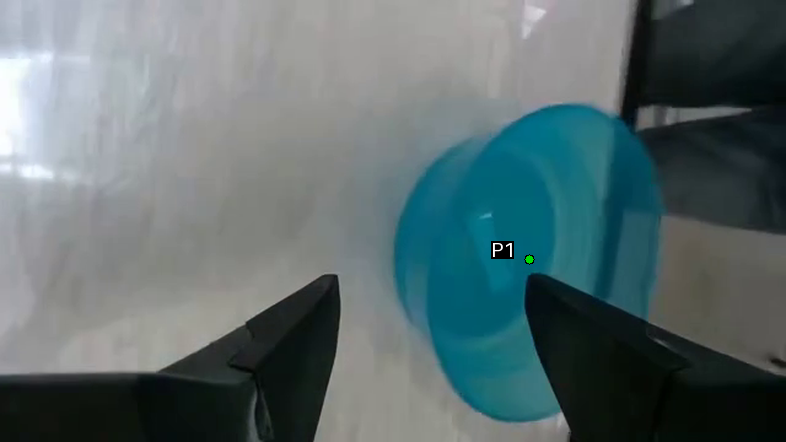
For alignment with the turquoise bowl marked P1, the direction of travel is right.
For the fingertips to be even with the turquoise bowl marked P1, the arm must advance 8.9 centimeters.
